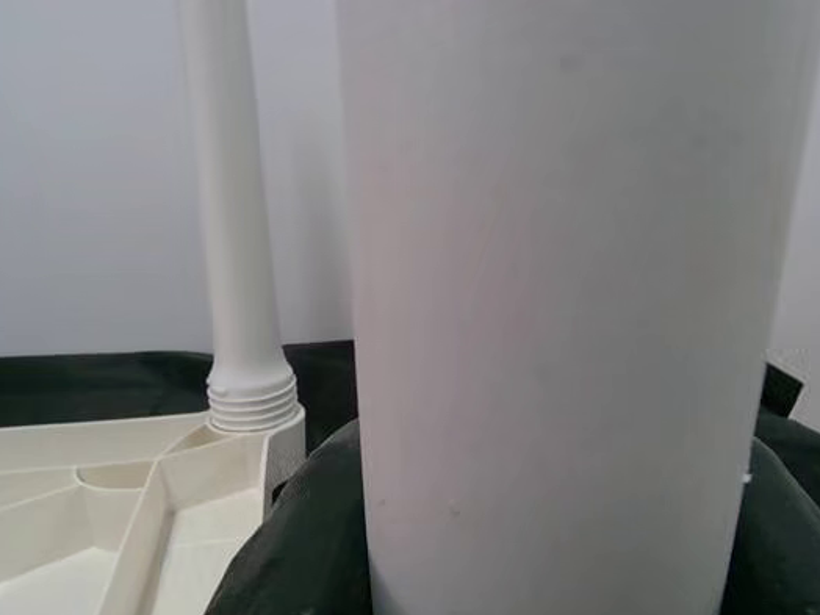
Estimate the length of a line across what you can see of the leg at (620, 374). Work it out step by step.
True span ≈ 3.7 cm
Endpoints: (359, 374), (762, 374)
Span in the image = 762 − 359 = 403 px
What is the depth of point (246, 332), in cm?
44.3
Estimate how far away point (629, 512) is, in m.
0.05
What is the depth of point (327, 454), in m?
0.07
